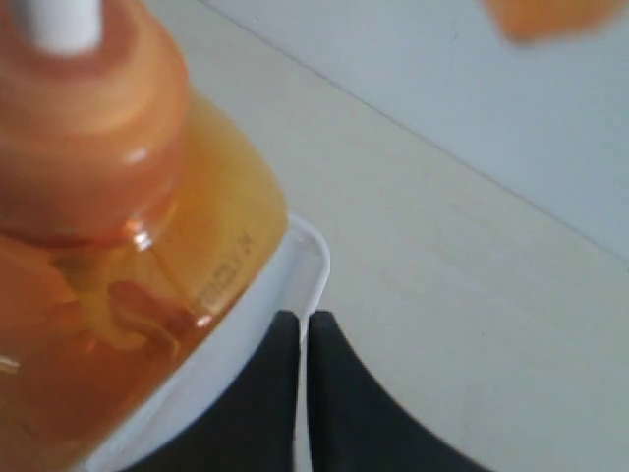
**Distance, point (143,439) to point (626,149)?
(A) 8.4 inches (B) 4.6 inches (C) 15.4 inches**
C

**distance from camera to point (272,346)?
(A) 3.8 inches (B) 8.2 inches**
A

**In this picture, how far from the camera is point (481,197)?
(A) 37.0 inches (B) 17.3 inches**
B

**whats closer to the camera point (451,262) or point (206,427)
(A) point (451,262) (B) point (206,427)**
B

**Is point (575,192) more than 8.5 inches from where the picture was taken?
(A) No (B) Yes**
B

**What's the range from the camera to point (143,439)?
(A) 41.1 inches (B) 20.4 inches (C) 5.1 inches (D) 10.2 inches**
D

